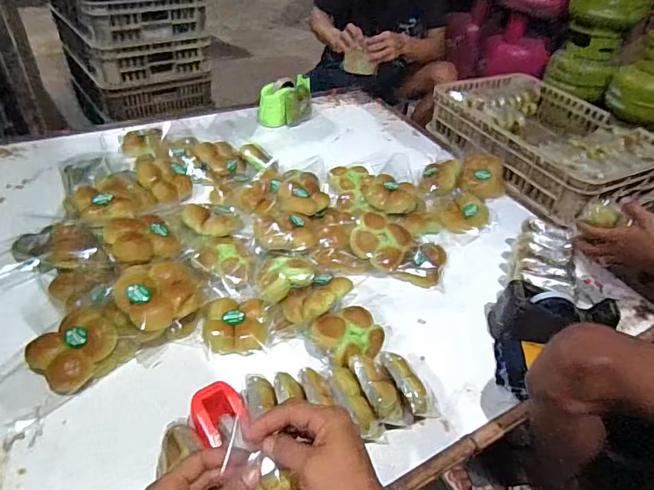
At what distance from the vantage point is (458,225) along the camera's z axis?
107.6 cm

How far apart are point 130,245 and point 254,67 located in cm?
192.8

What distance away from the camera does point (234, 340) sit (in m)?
0.756

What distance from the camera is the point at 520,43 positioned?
1734mm

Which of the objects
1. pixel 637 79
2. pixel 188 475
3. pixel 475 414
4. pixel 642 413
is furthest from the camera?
pixel 637 79

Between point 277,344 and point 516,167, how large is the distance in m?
0.806

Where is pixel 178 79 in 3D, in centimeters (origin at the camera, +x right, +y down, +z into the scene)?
(-53.6, -59.8, 164.5)

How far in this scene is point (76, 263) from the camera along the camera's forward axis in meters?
0.844

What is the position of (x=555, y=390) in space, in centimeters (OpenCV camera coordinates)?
(29.2, 18.5, 58.1)

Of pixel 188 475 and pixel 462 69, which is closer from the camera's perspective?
pixel 188 475

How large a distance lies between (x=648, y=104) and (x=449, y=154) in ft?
2.484

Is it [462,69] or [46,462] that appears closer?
[46,462]

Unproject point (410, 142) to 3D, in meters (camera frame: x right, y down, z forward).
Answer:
(0.249, -0.307, 1.359)

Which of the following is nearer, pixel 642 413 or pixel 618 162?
pixel 642 413

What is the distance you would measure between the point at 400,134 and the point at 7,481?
3.958ft

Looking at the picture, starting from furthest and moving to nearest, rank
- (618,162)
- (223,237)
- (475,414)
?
(618,162) > (223,237) > (475,414)

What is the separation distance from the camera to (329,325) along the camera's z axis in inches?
29.84

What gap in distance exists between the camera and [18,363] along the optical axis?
2.357 feet

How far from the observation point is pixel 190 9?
1.544 meters

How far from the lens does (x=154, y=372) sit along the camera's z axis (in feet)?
2.407

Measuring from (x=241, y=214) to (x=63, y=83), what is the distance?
1.649m

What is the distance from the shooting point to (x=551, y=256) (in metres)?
0.897

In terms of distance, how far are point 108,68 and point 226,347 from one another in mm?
1207
